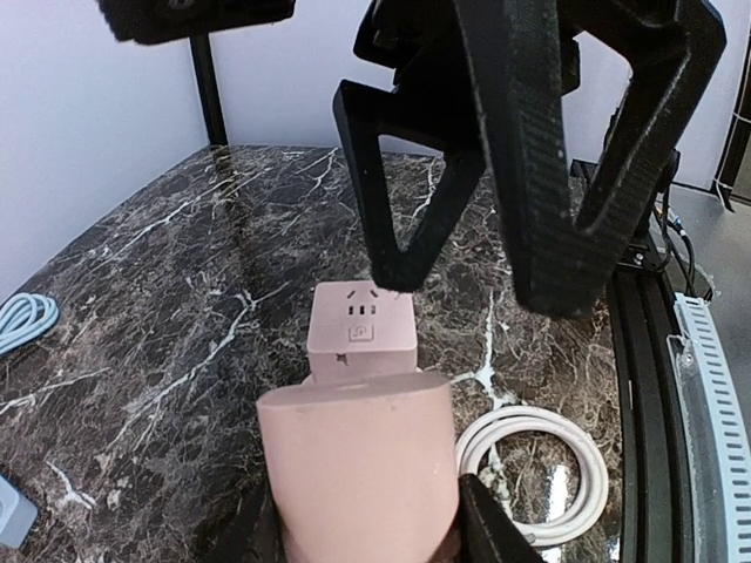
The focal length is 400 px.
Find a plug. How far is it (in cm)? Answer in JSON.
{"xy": [364, 331], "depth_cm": 21.5}
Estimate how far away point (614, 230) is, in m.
0.061
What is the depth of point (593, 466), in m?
0.213
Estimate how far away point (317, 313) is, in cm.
23.0
